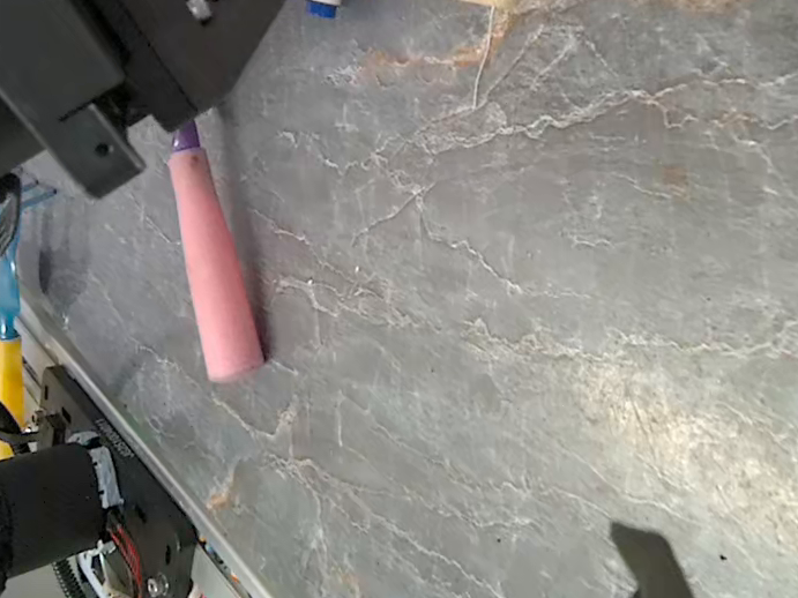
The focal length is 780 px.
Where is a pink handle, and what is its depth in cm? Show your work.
Pixel: (208, 245)
Endpoints: (187, 151), (237, 376)
Apparent size = sqrt((237 - 187)^2 + (376 - 151)^2) = 230 px
Actual size ≈ 9.9 cm
Depth = focal length * actual size / apparent size = 780 * 9.9 / 230 = 33.6 cm
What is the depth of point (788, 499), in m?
0.206
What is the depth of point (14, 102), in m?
0.159
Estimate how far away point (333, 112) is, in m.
0.325
